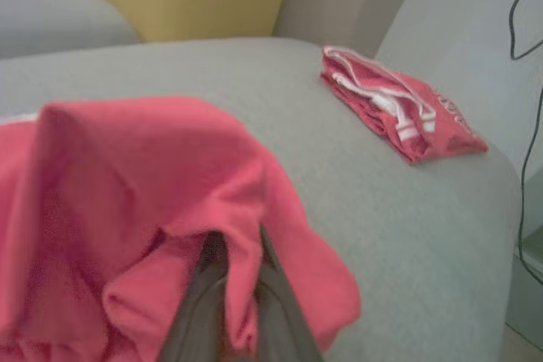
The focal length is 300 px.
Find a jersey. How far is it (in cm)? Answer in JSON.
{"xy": [395, 106], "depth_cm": 31.7}
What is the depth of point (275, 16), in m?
0.681
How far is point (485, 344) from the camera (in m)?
0.198
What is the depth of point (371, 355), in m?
0.159
